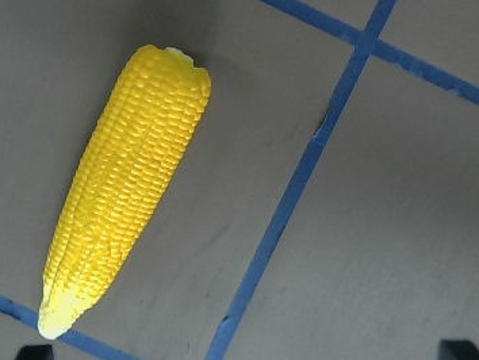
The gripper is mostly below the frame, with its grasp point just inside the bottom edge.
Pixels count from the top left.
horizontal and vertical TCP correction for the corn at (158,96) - Left by 30 millimeters, then up by 58 millimeters
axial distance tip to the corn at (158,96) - 178 millimeters
